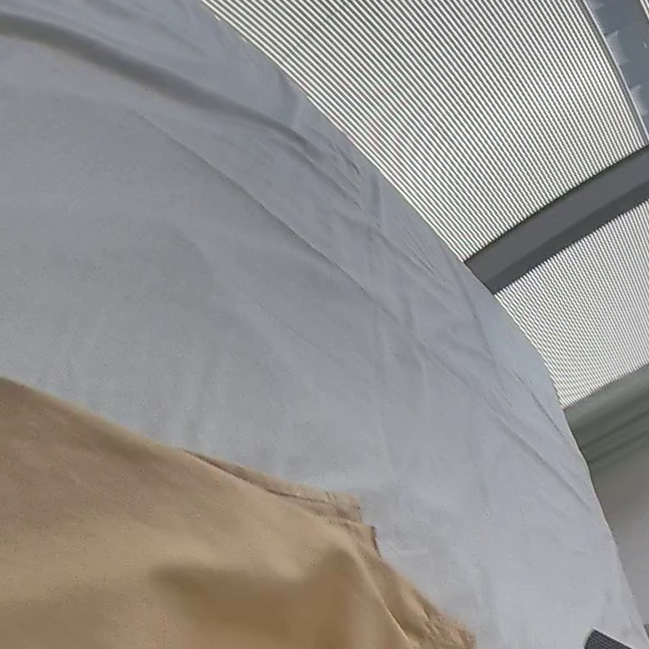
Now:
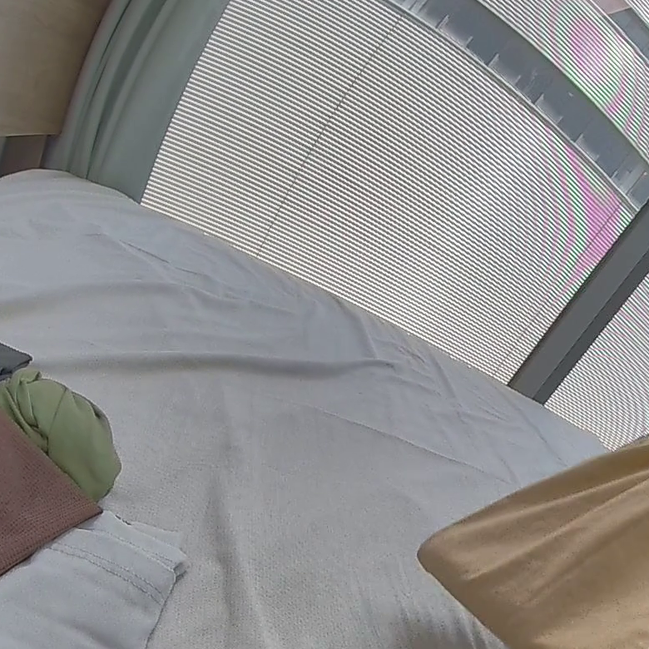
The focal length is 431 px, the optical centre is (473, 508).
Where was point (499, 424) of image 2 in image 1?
[425, 274]
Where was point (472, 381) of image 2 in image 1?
[415, 227]
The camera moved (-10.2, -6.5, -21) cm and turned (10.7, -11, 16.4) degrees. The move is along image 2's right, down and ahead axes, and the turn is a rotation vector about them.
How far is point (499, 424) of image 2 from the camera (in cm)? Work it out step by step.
Match in image 1: (425, 274)
Lens distortion: too large to triangulate
Estimated depth ≈ 99.5 cm
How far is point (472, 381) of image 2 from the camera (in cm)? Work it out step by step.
Match in image 1: (415, 227)
Lens distortion: too large to triangulate
Estimated depth ≈ 115.4 cm
